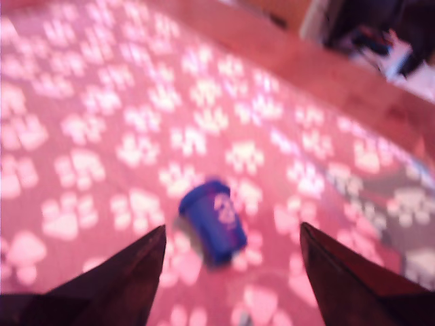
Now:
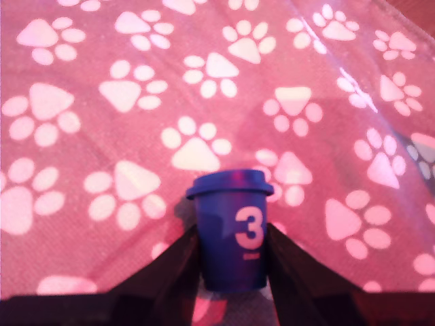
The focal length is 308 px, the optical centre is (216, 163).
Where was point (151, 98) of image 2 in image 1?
[150, 158]
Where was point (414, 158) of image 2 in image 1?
[327, 185]
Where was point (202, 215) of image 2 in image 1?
[186, 215]
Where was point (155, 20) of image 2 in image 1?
[149, 121]
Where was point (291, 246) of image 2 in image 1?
on the gripper
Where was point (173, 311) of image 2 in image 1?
on the gripper
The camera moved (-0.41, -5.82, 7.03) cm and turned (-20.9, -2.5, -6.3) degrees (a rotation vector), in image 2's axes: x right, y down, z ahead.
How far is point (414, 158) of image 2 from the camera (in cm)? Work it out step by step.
In image 1: (327, 185)
Lens distortion: small
Without the rotation = (327, 185) rotated by (20.9, 2.5, 6.3) degrees = (350, 83)
Disparity in y = 83 − 158 = -75 px
Pixels from centre = 83 − 163 = -80 px
Depth = (focal length × move down − pixels from centre × move ahead) / disparity = (308 × (-5.82) − (-80) × 7.03) / (-75) = (-1792.56 − (-562.4)) / (-75) = -1230.16 / (-75) = 16.4 cm
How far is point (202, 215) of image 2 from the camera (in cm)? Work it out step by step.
In image 1: (186, 215)
Lens distortion: small
Without the rotation = (186, 215) rotated by (20.9, 2.5, 6.3) degrees = (200, 99)
Disparity in y = 99 − 215 = -116 px
Pixels from centre = 99 − 163 = -64 px
Depth = (focal length × move down − pixels from centre × move ahead) / disparity = (308 × (-5.82) − (-64) × 7.03) / (-116) = (-1792.56 − (-449.92)) / (-116) = -1342.64 / (-116) = 11.6 cm
